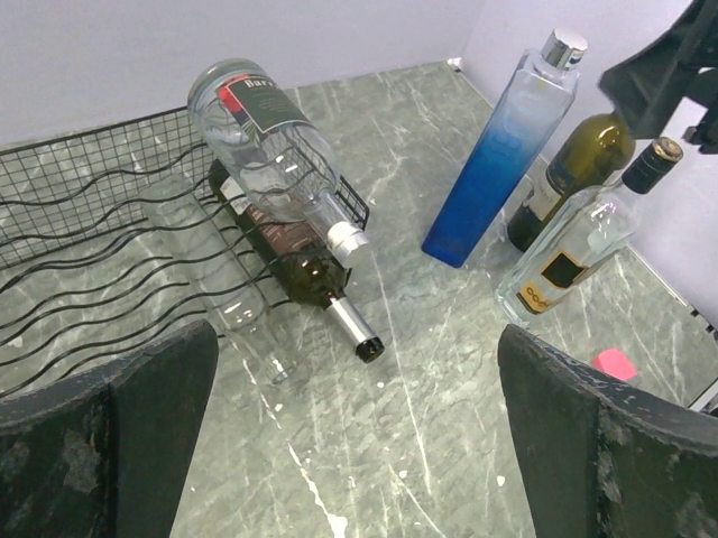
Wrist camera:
Judge whether pixel (315,465) lies more than 80 centimeters away from the camera. True or false? -> False
Judge whether pixel (553,374) lies more than 7 centimeters away from the camera. True or false? -> True
Judge whether pixel (113,53) lies more than 40 centimeters away from the camera. True or false? -> True
Judge whether pixel (196,313) lies more than 80 centimeters away from the camera. True or false? -> False
Judge whether pixel (471,207) lies more than 31 centimeters away from the camera. True or false? -> True
Judge whether pixel (278,415) lies more than 25 centimeters away from the camera. True or false? -> True
Pixel (315,465) is how far from pixel (471,207)? -> Approximately 32.6 centimeters
